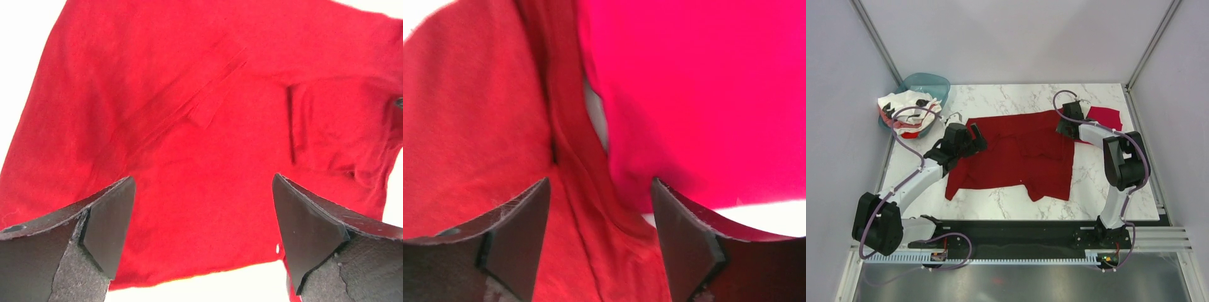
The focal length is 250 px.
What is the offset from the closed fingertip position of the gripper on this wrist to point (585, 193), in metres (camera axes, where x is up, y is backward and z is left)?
(-0.007, -0.018, 0.010)

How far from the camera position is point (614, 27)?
0.15 metres

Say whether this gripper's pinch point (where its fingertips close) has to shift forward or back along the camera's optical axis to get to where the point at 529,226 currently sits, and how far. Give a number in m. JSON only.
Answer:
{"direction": "back", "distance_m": 0.042}

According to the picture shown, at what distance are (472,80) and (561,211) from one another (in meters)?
0.11

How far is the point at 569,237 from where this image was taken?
17.3 cm

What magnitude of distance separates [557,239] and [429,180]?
10.5cm

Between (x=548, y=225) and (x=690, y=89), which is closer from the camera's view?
(x=690, y=89)

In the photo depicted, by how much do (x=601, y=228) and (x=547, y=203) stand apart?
0.05 metres

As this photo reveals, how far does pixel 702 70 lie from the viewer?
14.6cm

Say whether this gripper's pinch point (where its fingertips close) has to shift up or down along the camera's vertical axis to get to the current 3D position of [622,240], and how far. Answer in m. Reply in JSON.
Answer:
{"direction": "down", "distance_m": 0.041}

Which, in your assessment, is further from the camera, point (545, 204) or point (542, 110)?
point (542, 110)

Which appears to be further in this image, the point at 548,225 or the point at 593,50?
the point at 548,225

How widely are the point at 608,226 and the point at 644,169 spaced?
0.157ft

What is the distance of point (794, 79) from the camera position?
136 millimetres

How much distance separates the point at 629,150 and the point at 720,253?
0.320 feet

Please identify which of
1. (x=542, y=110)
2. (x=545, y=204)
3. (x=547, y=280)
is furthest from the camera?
(x=547, y=280)

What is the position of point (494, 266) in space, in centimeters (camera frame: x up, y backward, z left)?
(-3.4, -7.3, 3.3)

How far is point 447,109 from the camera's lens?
0.569ft

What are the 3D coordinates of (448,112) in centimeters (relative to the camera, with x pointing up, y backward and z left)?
(2.8, -17.4, 11.0)

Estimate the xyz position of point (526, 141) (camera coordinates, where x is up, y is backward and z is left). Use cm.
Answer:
(0.7, -16.1, 5.0)

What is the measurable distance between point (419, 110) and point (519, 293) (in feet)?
0.51

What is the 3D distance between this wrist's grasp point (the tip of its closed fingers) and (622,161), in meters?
0.02

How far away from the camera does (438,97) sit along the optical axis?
0.17m

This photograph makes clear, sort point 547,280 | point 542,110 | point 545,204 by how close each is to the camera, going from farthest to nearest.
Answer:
point 547,280, point 542,110, point 545,204

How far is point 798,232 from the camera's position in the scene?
16.3cm

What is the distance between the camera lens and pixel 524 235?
0.330 ft

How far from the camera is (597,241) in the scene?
171 mm
